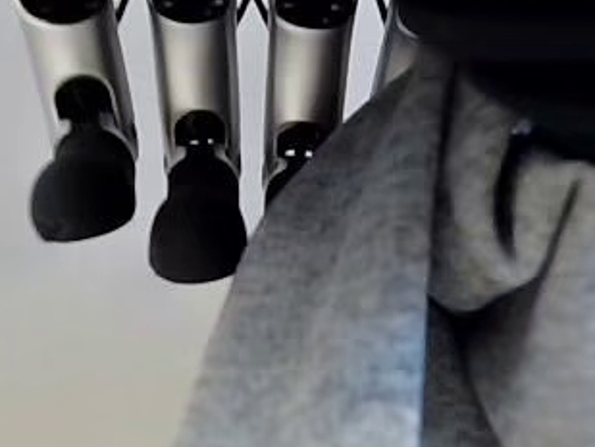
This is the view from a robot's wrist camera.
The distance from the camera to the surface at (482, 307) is 80 millimeters.
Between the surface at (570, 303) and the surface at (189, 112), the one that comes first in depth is the surface at (570, 303).
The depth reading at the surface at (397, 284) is 72 millimeters.
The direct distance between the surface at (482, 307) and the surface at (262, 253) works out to 30 millimeters.
